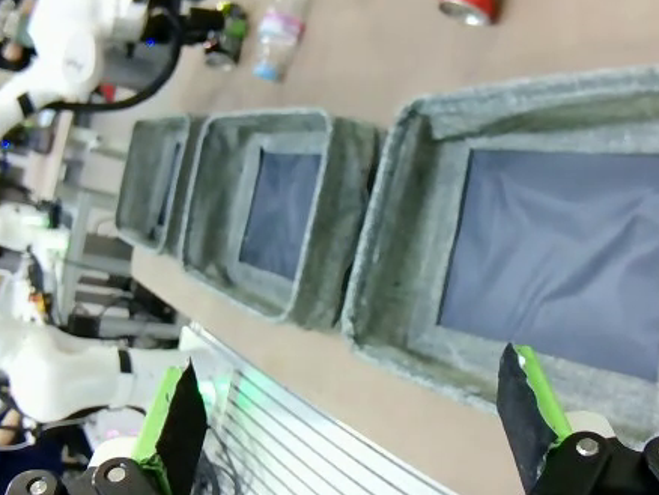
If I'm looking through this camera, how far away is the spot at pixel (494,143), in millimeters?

446 millimeters

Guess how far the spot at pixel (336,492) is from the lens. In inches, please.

29.5 inches

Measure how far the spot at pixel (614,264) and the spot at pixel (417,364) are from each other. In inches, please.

6.7 inches

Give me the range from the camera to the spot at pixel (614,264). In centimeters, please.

35.2 centimeters

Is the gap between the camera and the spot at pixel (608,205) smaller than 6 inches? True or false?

false

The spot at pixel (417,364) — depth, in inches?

16.9 inches

